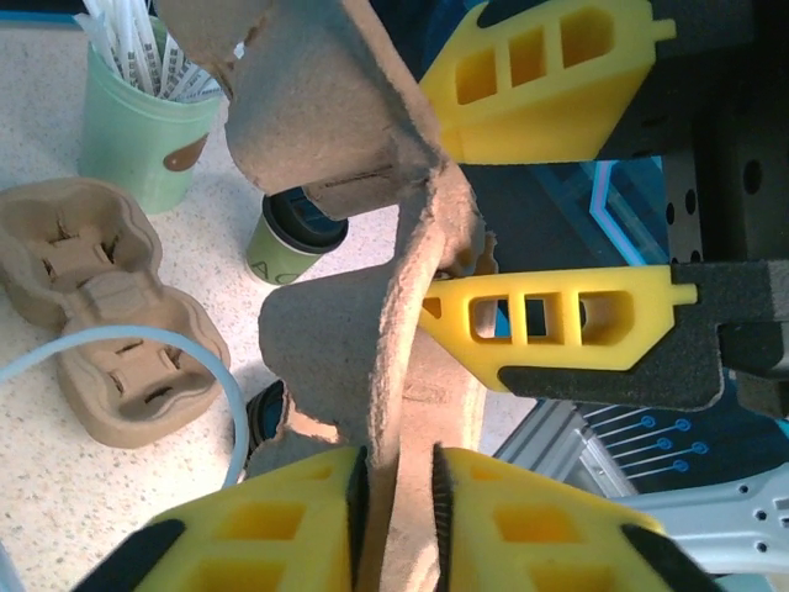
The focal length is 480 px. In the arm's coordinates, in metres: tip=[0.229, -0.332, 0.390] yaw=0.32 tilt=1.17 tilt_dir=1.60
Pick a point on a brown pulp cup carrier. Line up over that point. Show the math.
Brown pulp cup carrier: at (80, 247)
Spot straight below the gripper: (121, 581)
Gap right in the picture ≈ -0.111 m
Gap up in the picture ≈ 0.233 m
Picture right, in the arm's axes = (cos(yaw), sin(yaw)) = (cos(0.32), sin(0.32)) = (0.949, 0.315)
Picture up, in the arm's axes = (-sin(yaw), cos(yaw)) = (-0.315, 0.949)
Move = gap right × picture right + gap up × picture up = -0.111 × (0.949, 0.315) + 0.233 × (-0.315, 0.949) = (-0.179, 0.186) m
Target = tip + move = (0.229, -0.332) + (-0.179, 0.186) = (0.050, -0.146) m
Distance to move = √((-0.179)² + 0.186²) = 0.258 m
Lined up to begin with (within 0.02 m)? 0.258 ≥ 0.02, so no
